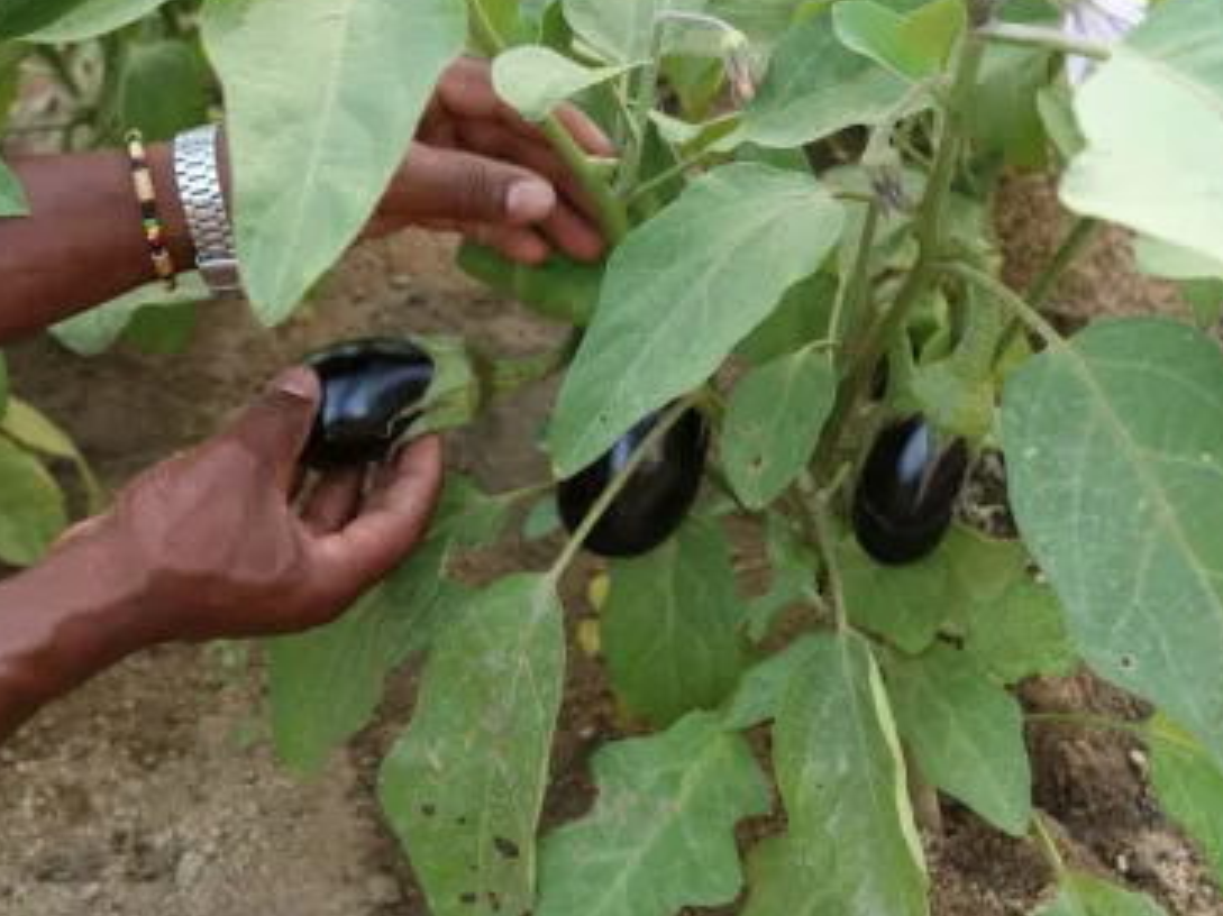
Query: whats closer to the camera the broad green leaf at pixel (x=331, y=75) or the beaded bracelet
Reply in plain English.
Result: The broad green leaf.
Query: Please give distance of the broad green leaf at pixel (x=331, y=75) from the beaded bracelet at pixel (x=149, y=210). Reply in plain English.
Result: Estimated: 23.7 centimetres.
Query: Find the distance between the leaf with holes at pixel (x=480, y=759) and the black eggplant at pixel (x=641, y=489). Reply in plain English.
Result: Roughly 12.5 centimetres.
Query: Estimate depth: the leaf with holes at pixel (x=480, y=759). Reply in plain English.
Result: The camera is 118.0 centimetres from the leaf with holes at pixel (x=480, y=759).
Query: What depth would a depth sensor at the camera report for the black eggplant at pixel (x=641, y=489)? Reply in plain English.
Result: 120.4 centimetres or so.
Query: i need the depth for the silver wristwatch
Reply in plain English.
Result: The silver wristwatch sits about 118.3 centimetres away.
